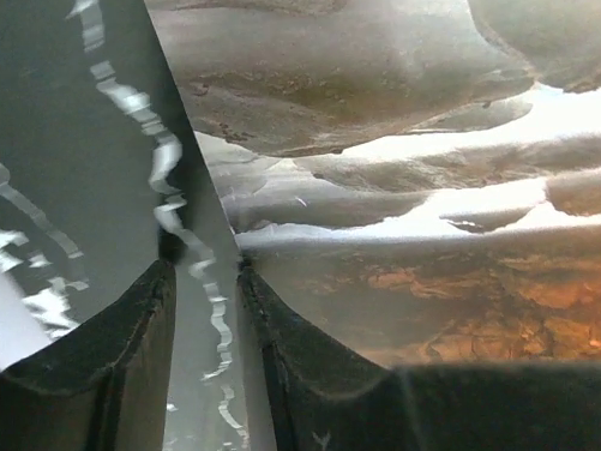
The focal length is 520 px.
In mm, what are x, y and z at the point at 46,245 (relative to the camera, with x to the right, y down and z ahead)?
(-72, 6, 137)

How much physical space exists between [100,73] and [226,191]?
0.040m

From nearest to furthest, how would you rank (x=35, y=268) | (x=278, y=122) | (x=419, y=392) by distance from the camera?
(x=419, y=392), (x=278, y=122), (x=35, y=268)

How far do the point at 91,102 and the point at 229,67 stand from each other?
3.1cm

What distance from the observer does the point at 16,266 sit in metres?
0.144

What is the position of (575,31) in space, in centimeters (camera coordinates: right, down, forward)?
(4.5, -3.2, 9.4)

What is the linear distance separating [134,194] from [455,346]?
0.373 feet

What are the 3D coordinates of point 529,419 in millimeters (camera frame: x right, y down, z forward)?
(14, 12, 34)

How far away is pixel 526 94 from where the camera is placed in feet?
0.338

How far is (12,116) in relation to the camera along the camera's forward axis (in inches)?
4.07

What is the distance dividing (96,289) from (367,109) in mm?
101

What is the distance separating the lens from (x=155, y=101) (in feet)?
0.334

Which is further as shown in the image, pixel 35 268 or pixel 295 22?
pixel 35 268

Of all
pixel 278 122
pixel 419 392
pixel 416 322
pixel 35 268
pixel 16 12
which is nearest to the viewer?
pixel 419 392

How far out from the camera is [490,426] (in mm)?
34

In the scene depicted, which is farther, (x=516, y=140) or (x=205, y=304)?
(x=205, y=304)

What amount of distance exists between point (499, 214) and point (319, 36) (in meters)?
0.064

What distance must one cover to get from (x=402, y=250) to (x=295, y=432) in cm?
8.9

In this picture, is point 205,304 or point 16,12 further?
point 205,304

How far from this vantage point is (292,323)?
0.099 m

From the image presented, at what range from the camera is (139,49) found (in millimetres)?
93

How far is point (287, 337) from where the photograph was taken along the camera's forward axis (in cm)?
9.1

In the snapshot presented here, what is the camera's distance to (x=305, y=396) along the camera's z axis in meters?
0.052
